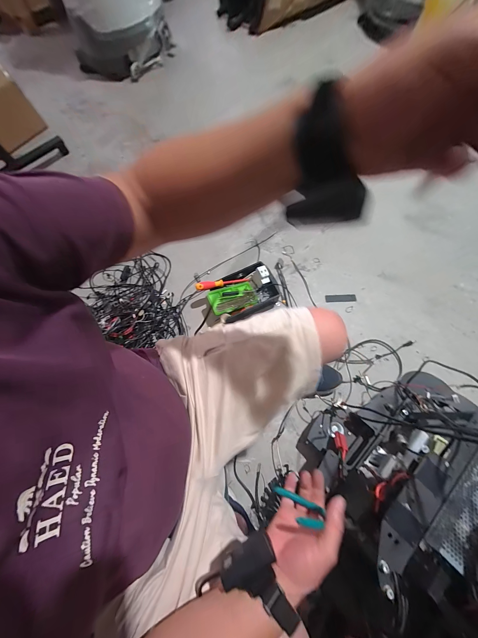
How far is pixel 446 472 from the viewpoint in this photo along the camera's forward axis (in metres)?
0.406

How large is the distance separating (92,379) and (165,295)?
81.4 cm

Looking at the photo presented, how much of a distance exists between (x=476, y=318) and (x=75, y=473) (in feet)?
4.163

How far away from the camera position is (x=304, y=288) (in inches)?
39.88

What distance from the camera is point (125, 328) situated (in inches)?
35.04

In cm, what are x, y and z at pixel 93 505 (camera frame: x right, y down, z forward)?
(-13.2, 16.9, 21.8)

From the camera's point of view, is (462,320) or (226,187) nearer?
(226,187)

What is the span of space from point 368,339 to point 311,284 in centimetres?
30.8

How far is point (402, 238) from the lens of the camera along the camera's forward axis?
1098mm

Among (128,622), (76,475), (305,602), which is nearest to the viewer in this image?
(76,475)

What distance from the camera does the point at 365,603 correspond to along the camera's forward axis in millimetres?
554

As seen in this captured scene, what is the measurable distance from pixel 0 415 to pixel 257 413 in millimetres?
339

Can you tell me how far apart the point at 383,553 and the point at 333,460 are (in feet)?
0.888

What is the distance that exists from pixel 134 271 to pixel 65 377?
96.3 centimetres

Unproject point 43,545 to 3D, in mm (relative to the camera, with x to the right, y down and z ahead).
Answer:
(-150, 174, 185)

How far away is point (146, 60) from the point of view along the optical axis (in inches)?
63.22

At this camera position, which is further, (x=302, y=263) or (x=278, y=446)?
(x=302, y=263)

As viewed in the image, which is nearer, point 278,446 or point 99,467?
point 99,467

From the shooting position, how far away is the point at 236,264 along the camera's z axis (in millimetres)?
1072

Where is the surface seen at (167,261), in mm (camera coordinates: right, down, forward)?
(-326, -263, 1106)

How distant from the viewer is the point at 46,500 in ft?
0.640

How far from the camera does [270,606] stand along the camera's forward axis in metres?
0.283

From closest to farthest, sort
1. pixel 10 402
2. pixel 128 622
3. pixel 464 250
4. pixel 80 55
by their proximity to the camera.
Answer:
pixel 10 402 < pixel 128 622 < pixel 464 250 < pixel 80 55
